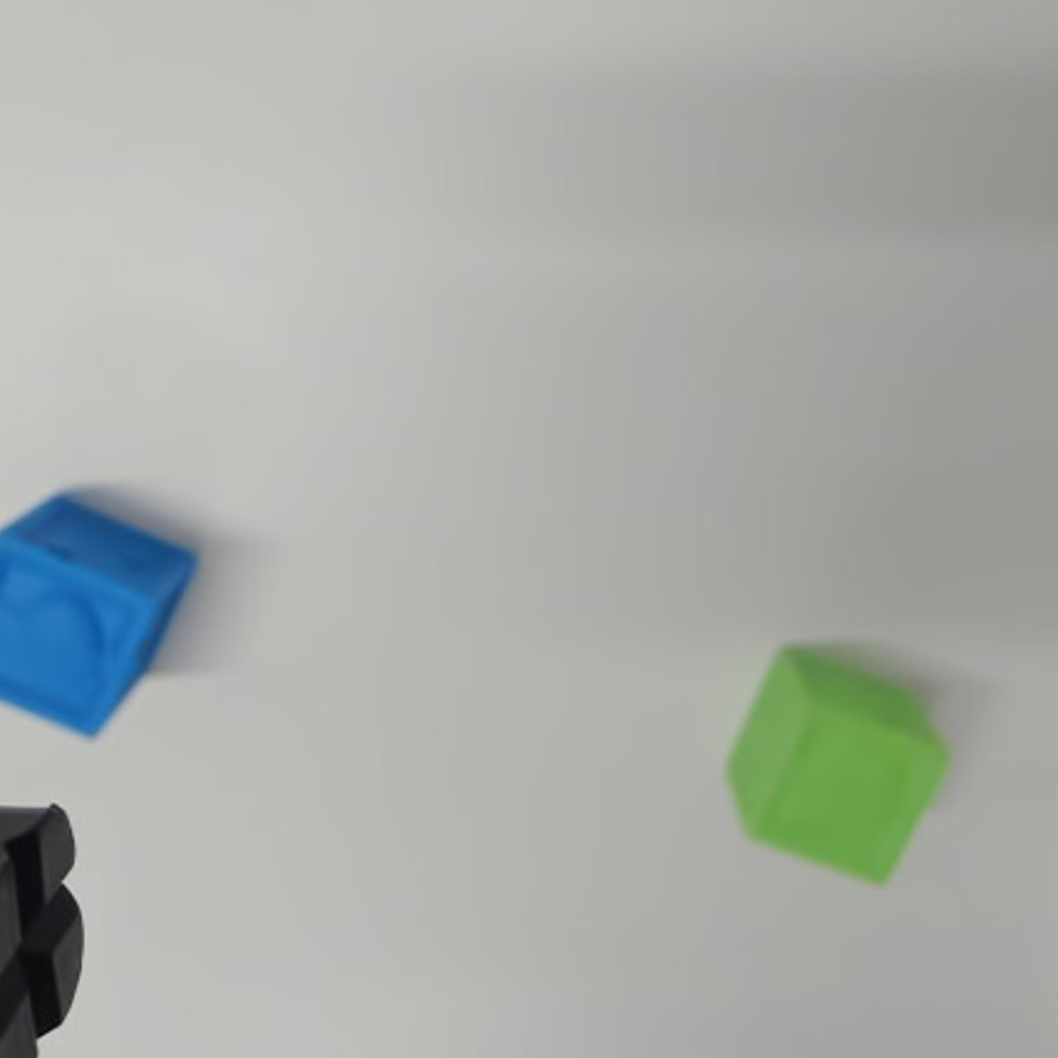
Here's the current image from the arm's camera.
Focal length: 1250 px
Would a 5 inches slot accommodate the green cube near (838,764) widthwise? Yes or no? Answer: Yes
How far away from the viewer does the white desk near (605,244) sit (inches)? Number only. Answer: 16.9
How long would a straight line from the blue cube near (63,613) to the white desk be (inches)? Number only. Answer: 8.4
